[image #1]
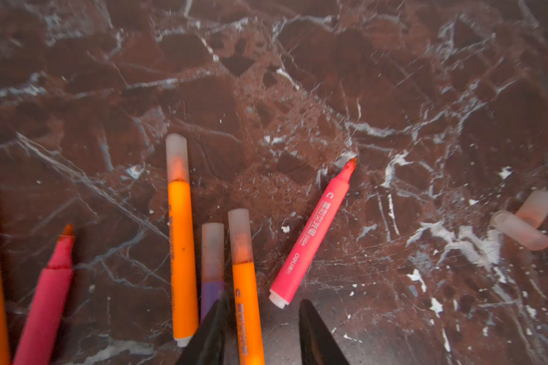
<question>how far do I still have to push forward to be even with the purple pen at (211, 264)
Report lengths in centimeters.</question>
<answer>For the fingertips to be even with the purple pen at (211, 264), the arm must advance 4.8 centimeters.</answer>
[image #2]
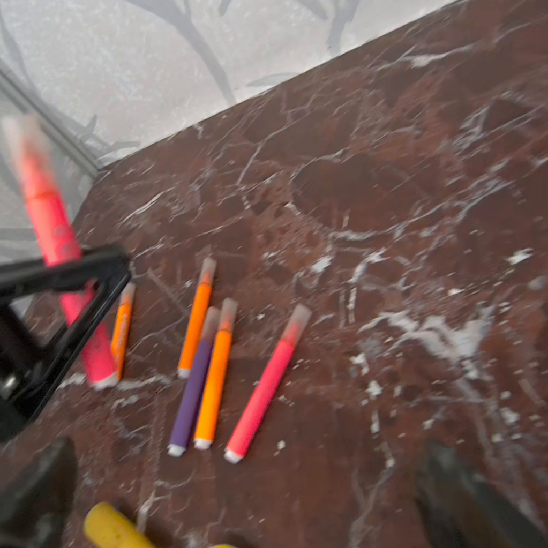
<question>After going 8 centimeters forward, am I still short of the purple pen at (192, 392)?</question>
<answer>Yes.</answer>
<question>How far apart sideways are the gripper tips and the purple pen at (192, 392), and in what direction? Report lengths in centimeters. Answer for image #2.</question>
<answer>With respect to the gripper tips, the lateral displacement of the purple pen at (192, 392) is 4.3 centimeters left.</answer>
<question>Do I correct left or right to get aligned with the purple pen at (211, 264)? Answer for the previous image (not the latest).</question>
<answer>The side of the gripper that the purple pen at (211, 264) is on is the left.</answer>
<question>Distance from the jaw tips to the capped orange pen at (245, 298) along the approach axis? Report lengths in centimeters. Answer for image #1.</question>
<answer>Ignoring sideways offset, the capped orange pen at (245, 298) is ahead of the fingertips along the gripper's axis by 3.6 centimeters.</answer>
